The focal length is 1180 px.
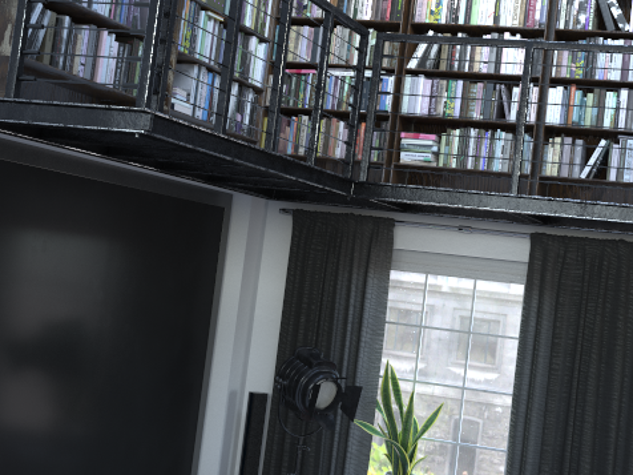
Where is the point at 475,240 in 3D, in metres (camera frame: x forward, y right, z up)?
(7.16, 0.97, -0.02)

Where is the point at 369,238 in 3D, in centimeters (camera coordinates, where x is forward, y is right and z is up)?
(731, 33, -1)

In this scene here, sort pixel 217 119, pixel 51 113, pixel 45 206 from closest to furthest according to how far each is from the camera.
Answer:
pixel 51 113 → pixel 217 119 → pixel 45 206

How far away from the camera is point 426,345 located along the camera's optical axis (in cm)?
738

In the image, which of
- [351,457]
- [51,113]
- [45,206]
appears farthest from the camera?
[351,457]

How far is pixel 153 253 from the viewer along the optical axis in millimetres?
6670

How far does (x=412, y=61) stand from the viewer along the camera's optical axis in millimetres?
7116

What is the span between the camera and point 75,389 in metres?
6.11

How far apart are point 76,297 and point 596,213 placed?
266cm

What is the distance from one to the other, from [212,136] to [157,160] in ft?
2.74

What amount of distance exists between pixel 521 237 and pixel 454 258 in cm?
49

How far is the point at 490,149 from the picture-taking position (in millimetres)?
6889

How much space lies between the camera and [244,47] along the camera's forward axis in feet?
21.6

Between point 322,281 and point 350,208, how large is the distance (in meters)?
0.50

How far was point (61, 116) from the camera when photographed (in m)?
4.57

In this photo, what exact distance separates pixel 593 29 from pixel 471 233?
4.70 ft

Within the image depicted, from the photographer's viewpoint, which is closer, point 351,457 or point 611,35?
point 611,35

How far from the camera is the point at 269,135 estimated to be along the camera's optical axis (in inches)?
216

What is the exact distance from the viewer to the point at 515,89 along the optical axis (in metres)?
6.86

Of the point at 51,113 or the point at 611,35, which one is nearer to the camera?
the point at 51,113

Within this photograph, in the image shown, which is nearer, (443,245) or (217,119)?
(217,119)

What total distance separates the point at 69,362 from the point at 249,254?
1754mm

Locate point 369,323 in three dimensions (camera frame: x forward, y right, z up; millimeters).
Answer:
(7246, 325, -529)
